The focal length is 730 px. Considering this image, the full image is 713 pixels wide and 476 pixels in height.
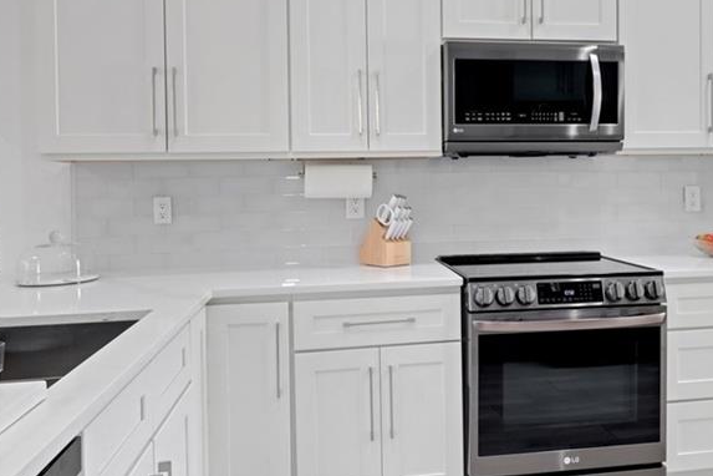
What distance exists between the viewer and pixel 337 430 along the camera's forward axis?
2741 millimetres

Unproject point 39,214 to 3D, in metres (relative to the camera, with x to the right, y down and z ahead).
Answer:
(-1.31, -0.10, 3.21)

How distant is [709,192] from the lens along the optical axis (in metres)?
3.48

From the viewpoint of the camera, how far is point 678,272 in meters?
2.84

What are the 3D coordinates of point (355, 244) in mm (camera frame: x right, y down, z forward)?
(2, 29, 3350)

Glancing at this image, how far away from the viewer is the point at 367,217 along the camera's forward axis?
3.34m

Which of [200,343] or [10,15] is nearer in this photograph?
[200,343]

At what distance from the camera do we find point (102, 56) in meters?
2.85

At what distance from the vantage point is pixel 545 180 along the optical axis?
11.2 ft

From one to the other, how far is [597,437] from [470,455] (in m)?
0.51

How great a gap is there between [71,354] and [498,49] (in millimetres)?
1888

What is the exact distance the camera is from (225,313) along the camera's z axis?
2.69m

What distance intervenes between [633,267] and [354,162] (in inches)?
50.0

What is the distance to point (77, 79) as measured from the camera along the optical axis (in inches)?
112

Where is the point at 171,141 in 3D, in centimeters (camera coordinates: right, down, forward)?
(-70, -37, 289)

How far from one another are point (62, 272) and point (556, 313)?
1.85 m

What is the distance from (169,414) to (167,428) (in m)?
0.04

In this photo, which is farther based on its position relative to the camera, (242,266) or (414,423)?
(242,266)

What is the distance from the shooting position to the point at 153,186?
128 inches

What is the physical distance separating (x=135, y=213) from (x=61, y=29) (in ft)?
2.65

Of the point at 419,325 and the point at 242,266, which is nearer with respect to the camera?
the point at 419,325
